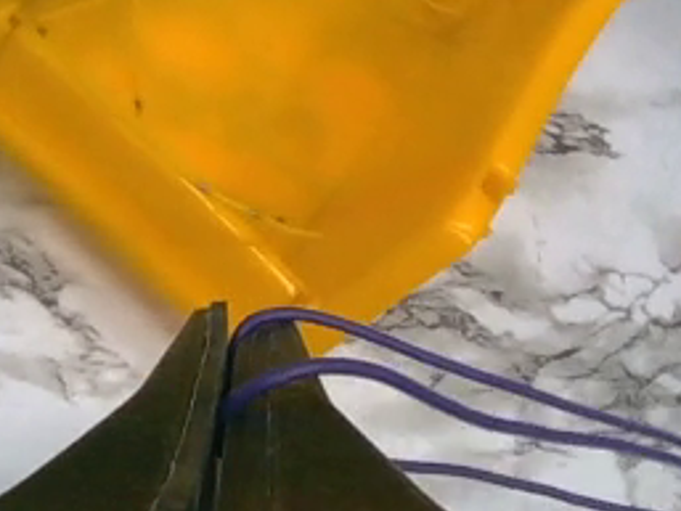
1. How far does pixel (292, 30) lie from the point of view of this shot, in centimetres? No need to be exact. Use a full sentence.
Along the camera's viewing axis, pixel (292, 30) is 31 cm out.
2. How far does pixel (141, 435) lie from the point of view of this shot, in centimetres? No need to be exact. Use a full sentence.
Along the camera's viewing axis, pixel (141, 435) is 10 cm out.
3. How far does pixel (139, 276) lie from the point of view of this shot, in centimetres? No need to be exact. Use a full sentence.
Along the camera's viewing axis, pixel (139, 276) is 28 cm out.
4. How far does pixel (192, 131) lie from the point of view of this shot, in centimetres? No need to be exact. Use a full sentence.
Along the camera's viewing axis, pixel (192, 131) is 29 cm out.
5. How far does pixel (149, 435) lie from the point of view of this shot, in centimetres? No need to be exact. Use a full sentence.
Along the camera's viewing axis, pixel (149, 435) is 10 cm out.
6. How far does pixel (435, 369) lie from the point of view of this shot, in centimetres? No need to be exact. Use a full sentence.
Along the camera's viewing axis, pixel (435, 369) is 32 cm out.
